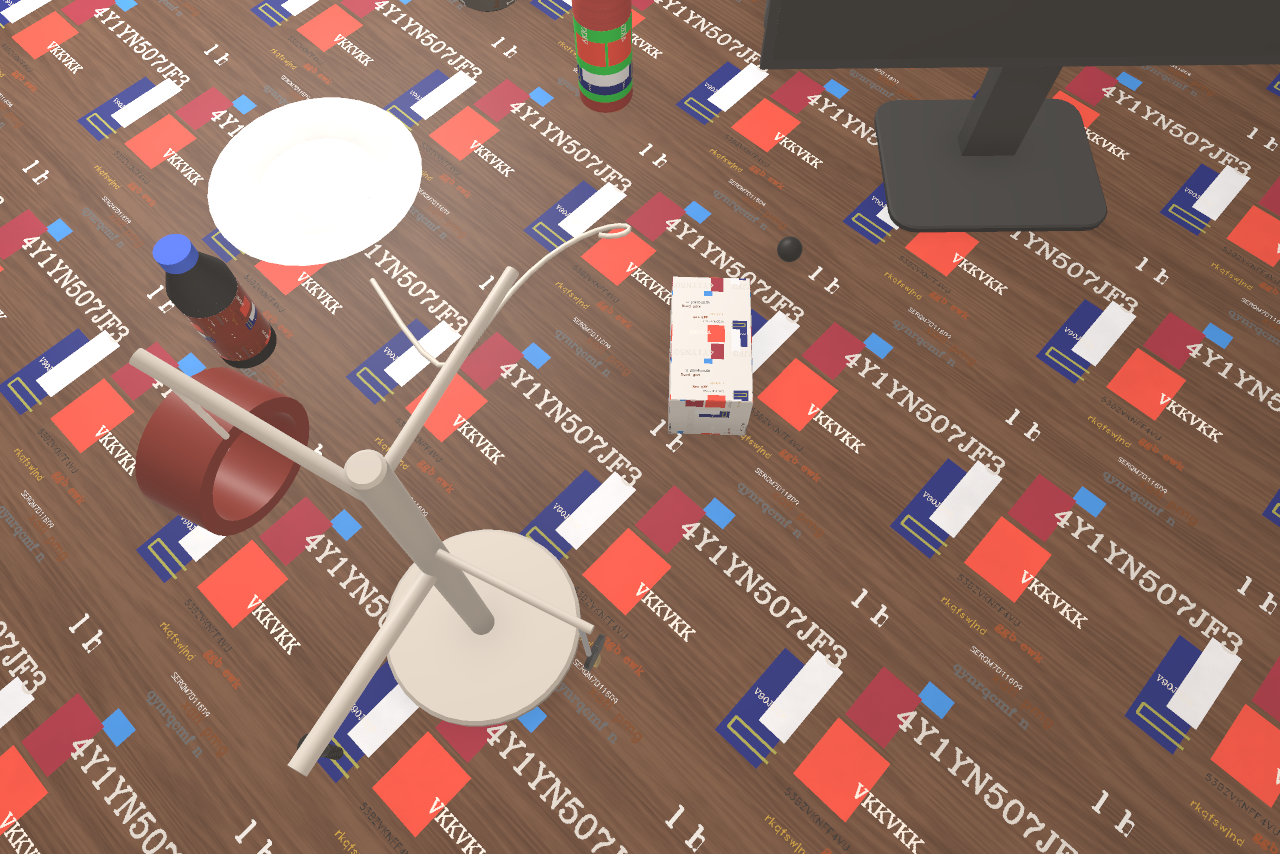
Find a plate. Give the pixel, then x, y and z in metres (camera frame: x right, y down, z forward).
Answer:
[314,181], at (-0.337, -0.254, 0.922)

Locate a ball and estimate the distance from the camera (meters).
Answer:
(789, 249), 0.863 meters

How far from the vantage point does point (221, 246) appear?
894 millimetres

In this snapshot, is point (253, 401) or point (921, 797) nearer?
point (253, 401)

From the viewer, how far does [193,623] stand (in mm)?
736

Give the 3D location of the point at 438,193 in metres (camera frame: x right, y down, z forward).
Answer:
(-0.208, -0.242, 0.920)

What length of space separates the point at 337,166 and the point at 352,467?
2.026ft

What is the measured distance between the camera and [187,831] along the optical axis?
26.42 inches

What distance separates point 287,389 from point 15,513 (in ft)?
0.817

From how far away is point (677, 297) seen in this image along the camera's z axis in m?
0.786

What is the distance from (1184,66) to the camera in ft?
3.249

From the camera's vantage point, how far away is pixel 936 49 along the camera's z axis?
0.787 metres

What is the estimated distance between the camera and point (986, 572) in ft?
2.467

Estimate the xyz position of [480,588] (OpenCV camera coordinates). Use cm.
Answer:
(-13.1, 13.3, 73.4)

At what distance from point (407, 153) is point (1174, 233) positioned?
78.6cm

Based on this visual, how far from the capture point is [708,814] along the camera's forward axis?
675 mm

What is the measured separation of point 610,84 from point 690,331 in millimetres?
326

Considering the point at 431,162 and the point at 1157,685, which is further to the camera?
the point at 431,162

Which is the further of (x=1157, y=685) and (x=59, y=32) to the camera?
(x=59, y=32)
